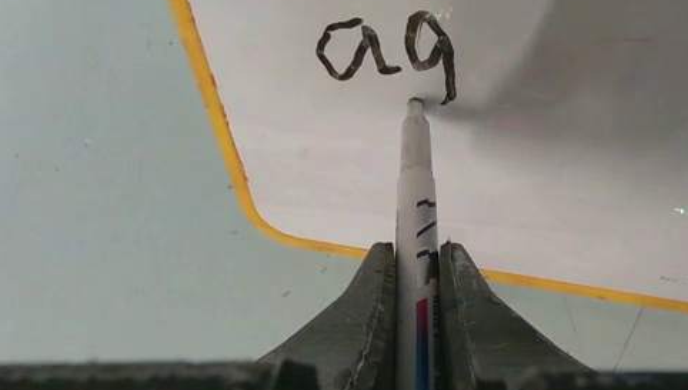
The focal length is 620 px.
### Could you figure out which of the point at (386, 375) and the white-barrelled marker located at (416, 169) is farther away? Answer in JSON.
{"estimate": "white-barrelled marker located at (416, 169)"}

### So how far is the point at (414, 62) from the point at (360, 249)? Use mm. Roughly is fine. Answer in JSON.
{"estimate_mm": 94}

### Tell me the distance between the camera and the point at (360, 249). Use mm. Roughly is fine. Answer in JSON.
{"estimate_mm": 240}

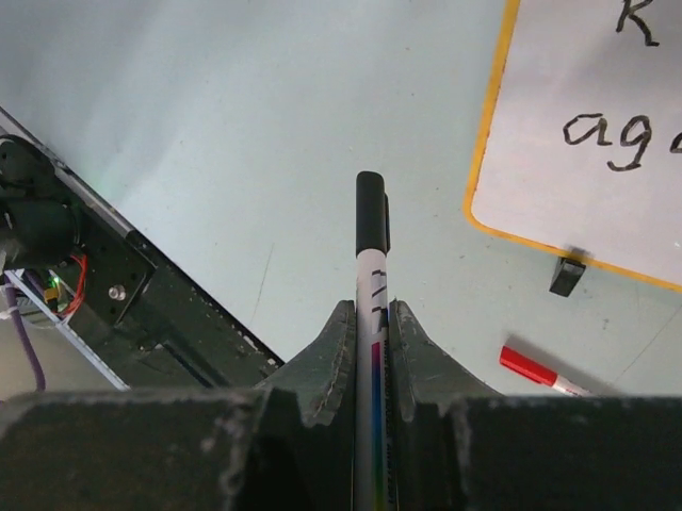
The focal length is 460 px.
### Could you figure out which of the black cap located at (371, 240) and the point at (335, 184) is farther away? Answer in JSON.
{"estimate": "point at (335, 184)"}

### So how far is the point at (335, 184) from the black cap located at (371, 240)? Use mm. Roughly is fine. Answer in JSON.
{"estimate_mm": 206}

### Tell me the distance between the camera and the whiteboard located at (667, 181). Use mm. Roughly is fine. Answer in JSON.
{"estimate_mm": 217}

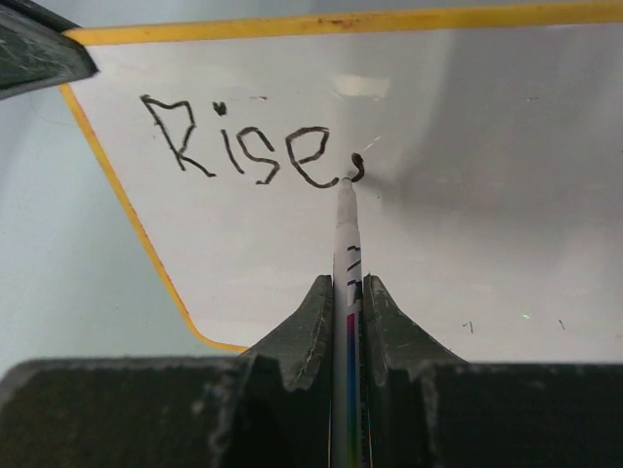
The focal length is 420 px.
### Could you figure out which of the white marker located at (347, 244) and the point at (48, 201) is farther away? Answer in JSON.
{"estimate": "point at (48, 201)"}

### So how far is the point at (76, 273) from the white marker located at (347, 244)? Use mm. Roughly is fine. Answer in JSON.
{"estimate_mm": 324}

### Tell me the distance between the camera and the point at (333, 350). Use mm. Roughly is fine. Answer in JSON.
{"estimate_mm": 106}

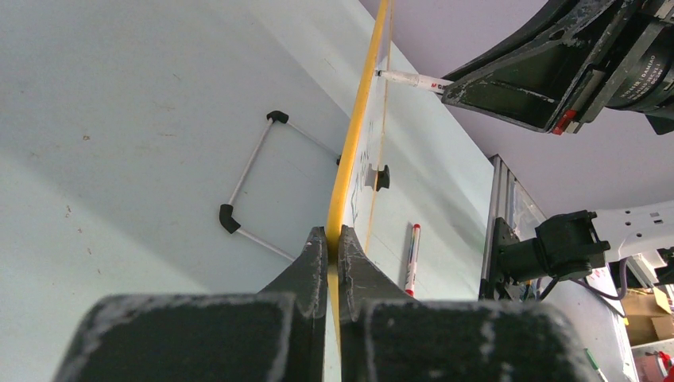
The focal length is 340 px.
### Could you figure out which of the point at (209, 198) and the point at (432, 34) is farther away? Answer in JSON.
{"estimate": "point at (432, 34)"}

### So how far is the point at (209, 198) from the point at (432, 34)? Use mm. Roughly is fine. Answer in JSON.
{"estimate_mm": 598}

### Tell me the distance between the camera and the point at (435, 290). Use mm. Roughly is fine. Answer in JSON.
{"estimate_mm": 446}

